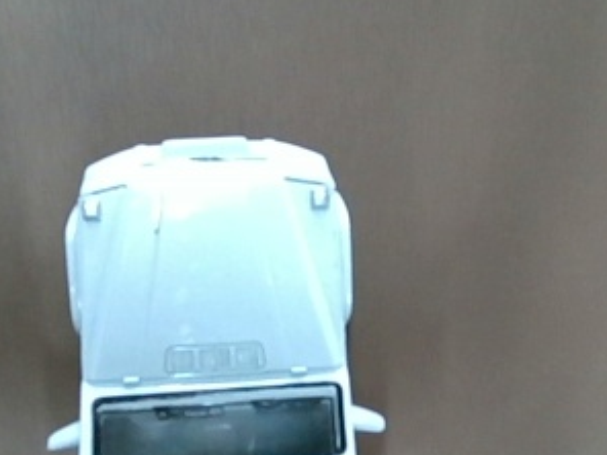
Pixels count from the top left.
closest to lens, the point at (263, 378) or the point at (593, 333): the point at (263, 378)
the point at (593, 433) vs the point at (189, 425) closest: the point at (189, 425)
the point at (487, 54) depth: 17.2 cm
